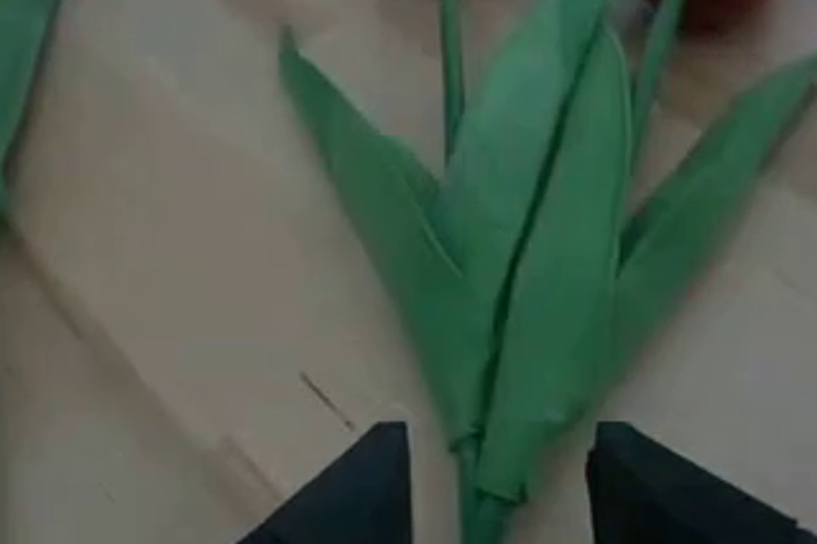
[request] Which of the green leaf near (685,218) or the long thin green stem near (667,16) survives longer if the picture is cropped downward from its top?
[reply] the green leaf
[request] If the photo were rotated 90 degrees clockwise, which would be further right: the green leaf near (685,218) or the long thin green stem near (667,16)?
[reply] the long thin green stem
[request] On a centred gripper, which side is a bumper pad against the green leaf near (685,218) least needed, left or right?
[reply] left
